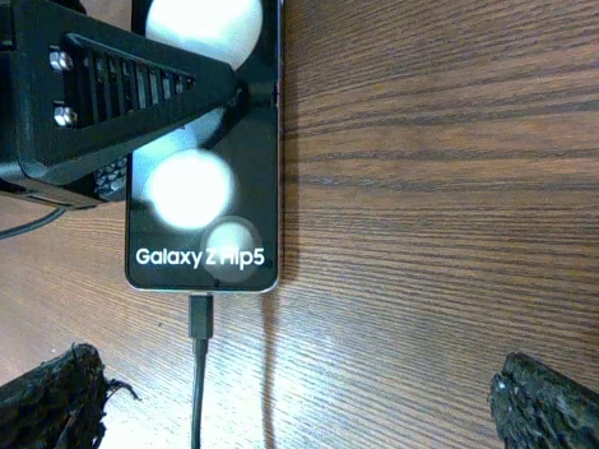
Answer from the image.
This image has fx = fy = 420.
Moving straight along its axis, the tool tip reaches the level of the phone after ten centimetres.
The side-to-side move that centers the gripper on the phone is four centimetres left.
